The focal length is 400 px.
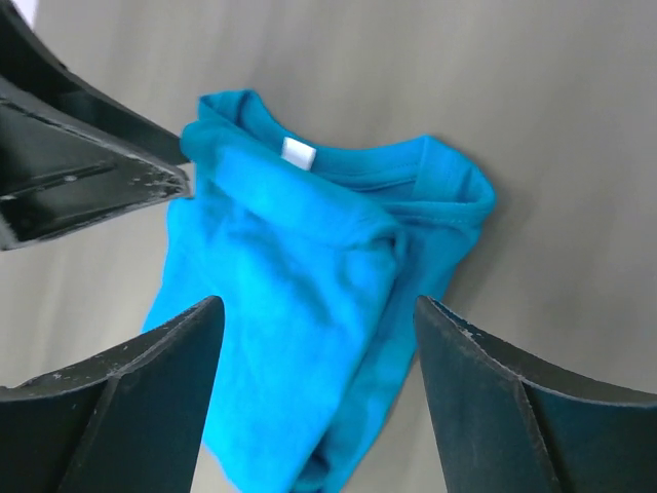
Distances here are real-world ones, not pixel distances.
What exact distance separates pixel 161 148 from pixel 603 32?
9.17 inches

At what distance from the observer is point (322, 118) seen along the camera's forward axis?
0.811 ft

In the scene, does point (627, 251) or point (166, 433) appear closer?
point (166, 433)

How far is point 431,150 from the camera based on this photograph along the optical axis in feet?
0.65

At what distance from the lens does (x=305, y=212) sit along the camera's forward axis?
191 millimetres

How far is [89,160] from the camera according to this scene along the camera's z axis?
0.601 feet

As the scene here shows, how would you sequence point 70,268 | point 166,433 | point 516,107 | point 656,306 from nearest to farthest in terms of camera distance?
point 166,433
point 656,306
point 516,107
point 70,268

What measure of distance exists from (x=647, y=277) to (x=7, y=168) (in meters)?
0.27

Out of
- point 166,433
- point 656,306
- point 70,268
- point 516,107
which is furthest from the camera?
point 70,268

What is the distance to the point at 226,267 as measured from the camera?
0.805ft

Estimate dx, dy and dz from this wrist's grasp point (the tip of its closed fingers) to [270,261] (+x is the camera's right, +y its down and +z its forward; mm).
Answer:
(-29, -14, 76)

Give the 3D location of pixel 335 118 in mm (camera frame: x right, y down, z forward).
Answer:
(4, -79, 242)

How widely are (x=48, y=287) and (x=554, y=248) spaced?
50.9cm

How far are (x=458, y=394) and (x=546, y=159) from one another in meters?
0.12

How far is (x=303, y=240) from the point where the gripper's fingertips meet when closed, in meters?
0.07

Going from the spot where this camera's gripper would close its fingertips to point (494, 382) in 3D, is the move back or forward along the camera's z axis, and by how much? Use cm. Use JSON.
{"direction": "back", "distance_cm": 6.7}

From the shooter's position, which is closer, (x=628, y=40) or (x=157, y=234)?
(x=628, y=40)

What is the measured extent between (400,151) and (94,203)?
15.5 cm

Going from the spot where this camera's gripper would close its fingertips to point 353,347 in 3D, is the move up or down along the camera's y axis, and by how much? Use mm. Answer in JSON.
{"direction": "down", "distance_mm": 25}

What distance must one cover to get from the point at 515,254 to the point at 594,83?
0.257 ft

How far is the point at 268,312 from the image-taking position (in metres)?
0.22

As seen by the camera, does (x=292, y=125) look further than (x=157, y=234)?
No

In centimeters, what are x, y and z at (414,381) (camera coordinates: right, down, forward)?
(4.4, 6.7, 20.5)

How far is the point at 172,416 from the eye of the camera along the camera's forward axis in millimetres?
99

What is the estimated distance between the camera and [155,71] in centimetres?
35.7

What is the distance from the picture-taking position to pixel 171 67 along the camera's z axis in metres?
0.34

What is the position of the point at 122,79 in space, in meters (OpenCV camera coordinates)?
(-0.201, -0.166, 0.388)
